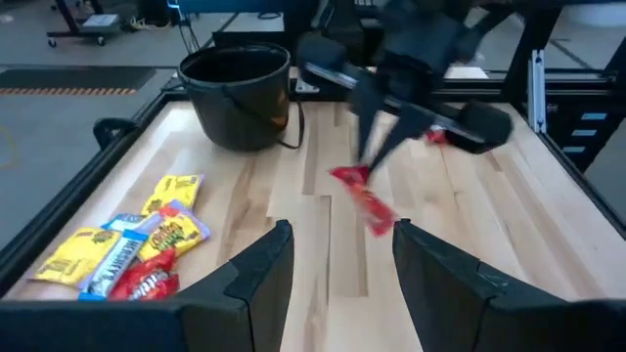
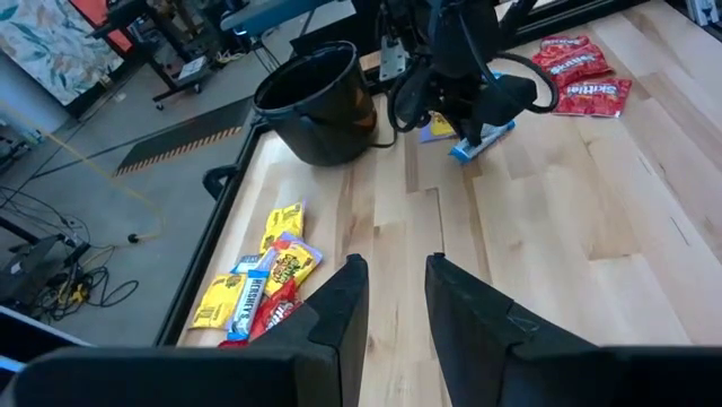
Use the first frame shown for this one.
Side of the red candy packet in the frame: left.
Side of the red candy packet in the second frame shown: right.
